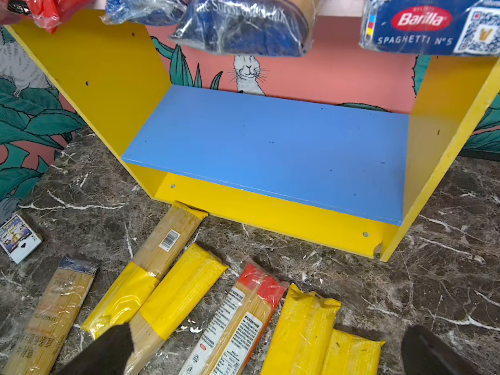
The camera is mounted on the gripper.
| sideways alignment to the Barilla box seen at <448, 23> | right 8.6 centimetres |
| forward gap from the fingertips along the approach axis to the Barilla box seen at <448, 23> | 8.4 centimetres |
